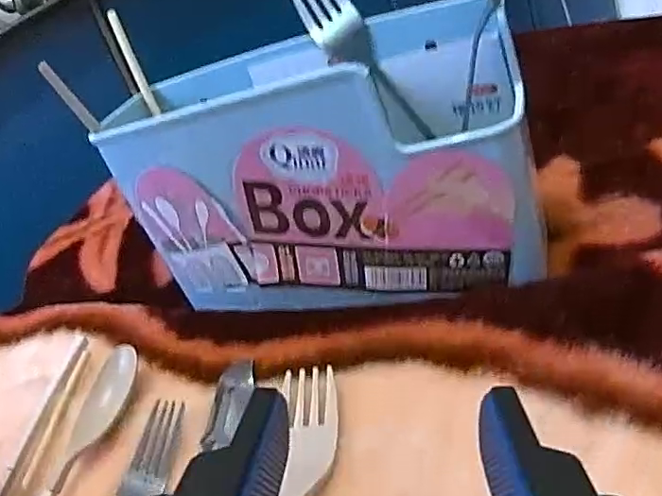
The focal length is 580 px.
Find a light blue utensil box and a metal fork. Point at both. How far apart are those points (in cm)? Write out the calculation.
Light blue utensil box: at (281, 190), depth ≈ 22.9 cm
Metal fork: at (333, 24), depth ≈ 24.3 cm
Difference across the image ≈ 7.9 cm
Depth difference = 24.3 − 22.9 = 1.4 cm
Distance = √(difference across the image² + depth difference²) = √(7.9² + 1.4²) = 8.0 cm
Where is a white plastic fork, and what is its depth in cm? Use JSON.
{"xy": [312, 407], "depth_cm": 21.1}
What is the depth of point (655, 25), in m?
0.420
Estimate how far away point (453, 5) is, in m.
0.227
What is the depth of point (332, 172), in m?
0.219
